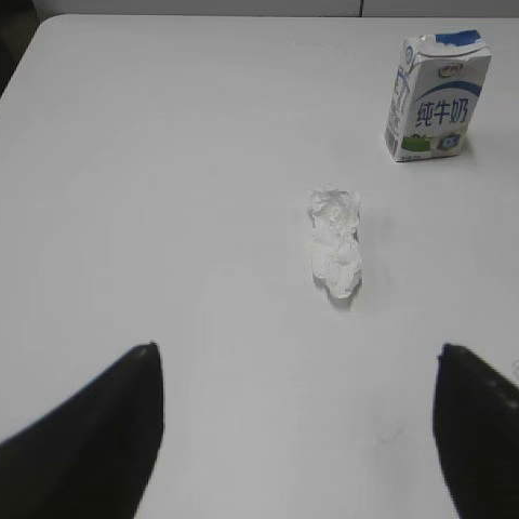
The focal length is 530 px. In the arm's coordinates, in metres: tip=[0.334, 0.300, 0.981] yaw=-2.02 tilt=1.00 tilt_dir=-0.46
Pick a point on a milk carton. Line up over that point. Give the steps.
Milk carton: at (436, 97)
Going straight down, the gripper lands: below the picture
Error right in the picture ≈ 0.123 m
Error up in the picture ≈ 0.316 m
Picture right, in the arm's axes = (cos(yaw), sin(yaw)) = (cos(-2.02), sin(-2.02)) = (-0.434, -0.901)
Picture up, in the arm's axes = (-sin(yaw), cos(yaw)) = (0.901, -0.434)
Move = error right × picture right + error up × picture up = 0.123 × (-0.434, -0.901) + 0.316 × (0.901, -0.434) = (0.231, -0.248) m
New position = tip + move = (0.334, 0.300) + (0.231, -0.248) = (0.565, 0.052) m
Length of the move = √(0.231² + (-0.248)²) = 0.339 m
Already lined up (within 0.02 m)? 0.339 ≥ 0.02, so no
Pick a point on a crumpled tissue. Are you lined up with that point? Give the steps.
Crumpled tissue: at (333, 239)
Going straight down, the gripper lands: below the picture
Error right in the picture ≈ 0.036 m
Error up in the picture ≈ 0.198 m
Picture right, in the arm's axes = (cos(yaw), sin(yaw)) = (cos(-2.02), sin(-2.02)) = (-0.434, -0.901)
Picture up, in the arm's axes = (-sin(yaw), cos(yaw)) = (0.901, -0.434)
Move = error right × picture right + error up × picture up = 0.036 × (-0.434, -0.901) + 0.198 × (0.901, -0.434) = (0.163, -0.118) m
New position = tip + move = (0.334, 0.300) + (0.163, -0.118) = (0.497, 0.182) m
Length of the move = √(0.163² + (-0.118)²) = 0.201 m
Lined up (within 0.02 m)? 0.201 ≥ 0.02, so no
